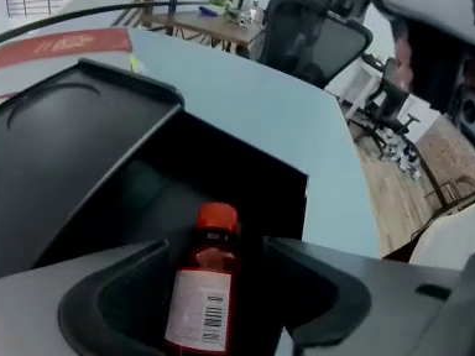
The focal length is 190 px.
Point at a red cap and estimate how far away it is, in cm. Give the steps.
Position in the image: (217, 218)
Edge pixels: (198, 214), (238, 219)
Apparent span = √((238 − 198)² + (219 − 214)²) = 40 px
Physical span ≈ 2.8 cm
Distance = focal length × physical span ÷ apparent span = 190 × 2.8 ÷ 40 = 13.3 cm
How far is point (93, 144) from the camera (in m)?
0.11
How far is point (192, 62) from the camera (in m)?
0.42
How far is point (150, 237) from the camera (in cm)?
15.1
